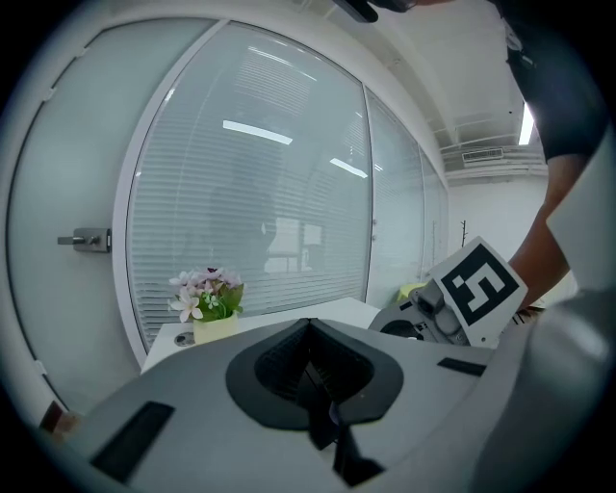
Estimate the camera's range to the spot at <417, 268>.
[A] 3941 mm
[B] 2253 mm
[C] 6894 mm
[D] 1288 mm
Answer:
[D]
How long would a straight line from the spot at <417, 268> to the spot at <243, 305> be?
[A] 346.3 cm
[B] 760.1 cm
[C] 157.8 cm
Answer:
[C]
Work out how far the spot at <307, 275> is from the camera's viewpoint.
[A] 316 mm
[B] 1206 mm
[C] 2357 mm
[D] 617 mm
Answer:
[D]
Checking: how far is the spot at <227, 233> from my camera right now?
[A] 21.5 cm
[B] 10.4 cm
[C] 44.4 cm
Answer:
[C]
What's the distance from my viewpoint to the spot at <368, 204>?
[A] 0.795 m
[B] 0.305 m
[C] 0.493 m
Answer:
[A]
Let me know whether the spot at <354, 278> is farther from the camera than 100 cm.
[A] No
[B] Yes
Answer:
[A]
